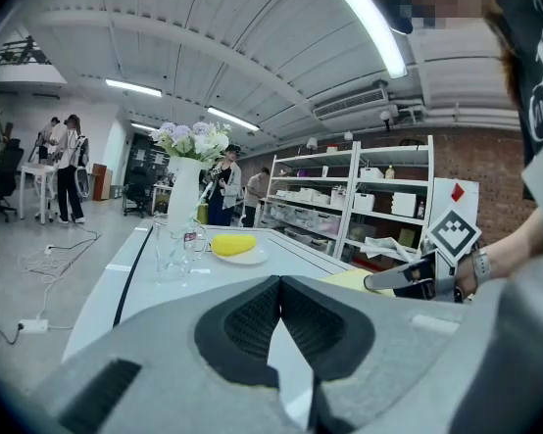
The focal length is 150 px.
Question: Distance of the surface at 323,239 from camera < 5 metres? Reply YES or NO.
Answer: YES

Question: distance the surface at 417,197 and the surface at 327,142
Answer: It's about 2.36 metres.

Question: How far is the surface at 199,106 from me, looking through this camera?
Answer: I'd estimate 2.88 metres.

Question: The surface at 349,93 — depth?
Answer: 1.75 metres, roughly.

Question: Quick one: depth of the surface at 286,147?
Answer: The camera is 4.14 metres from the surface at 286,147.

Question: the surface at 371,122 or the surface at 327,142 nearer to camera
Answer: The surface at 371,122 is nearer the lens.

